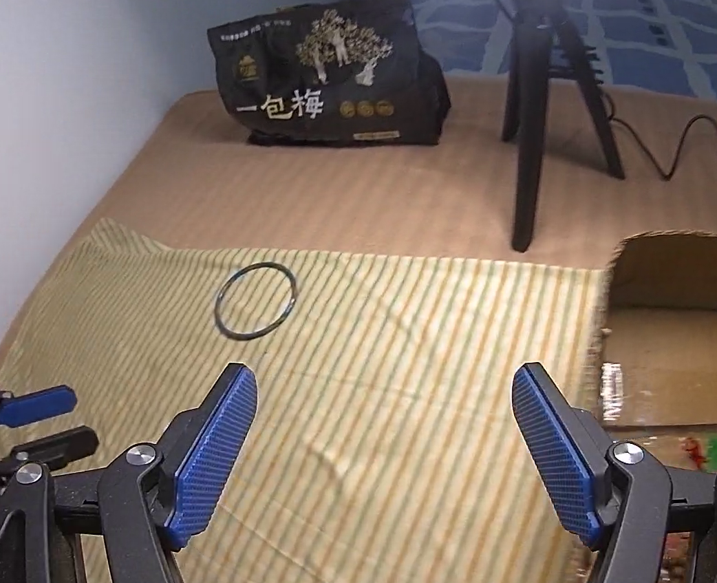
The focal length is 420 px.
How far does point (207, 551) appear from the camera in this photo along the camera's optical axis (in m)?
0.22

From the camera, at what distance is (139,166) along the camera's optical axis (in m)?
0.53

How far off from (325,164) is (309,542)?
33.1 centimetres

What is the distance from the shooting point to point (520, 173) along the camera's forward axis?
262 millimetres

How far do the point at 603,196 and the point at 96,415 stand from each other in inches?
17.85

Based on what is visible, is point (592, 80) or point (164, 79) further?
point (164, 79)

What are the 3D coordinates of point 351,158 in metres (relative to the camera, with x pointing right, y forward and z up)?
(-0.007, 0.398, 0.129)

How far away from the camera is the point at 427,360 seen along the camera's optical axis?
25.4 cm

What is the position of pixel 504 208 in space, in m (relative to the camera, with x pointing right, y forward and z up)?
(0.113, 0.311, 0.064)

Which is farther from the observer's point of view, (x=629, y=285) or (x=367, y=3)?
(x=367, y=3)

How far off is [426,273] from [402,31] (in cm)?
19.9

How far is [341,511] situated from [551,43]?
30.0 centimetres

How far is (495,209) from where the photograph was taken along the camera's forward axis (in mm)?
312

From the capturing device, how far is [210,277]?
1.151 ft

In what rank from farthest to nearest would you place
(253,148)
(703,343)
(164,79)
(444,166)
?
(164,79) → (253,148) → (444,166) → (703,343)

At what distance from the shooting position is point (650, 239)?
0.600 feet

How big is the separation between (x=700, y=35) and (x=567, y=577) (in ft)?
2.43

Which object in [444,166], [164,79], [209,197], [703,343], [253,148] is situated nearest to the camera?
[703,343]

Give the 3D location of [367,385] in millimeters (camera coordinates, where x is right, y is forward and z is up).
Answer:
(5, 256, -58)

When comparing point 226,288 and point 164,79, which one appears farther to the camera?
point 164,79

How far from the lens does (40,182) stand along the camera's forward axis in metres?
0.43

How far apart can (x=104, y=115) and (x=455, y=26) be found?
0.55 meters

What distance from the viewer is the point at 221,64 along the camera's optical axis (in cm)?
39.1
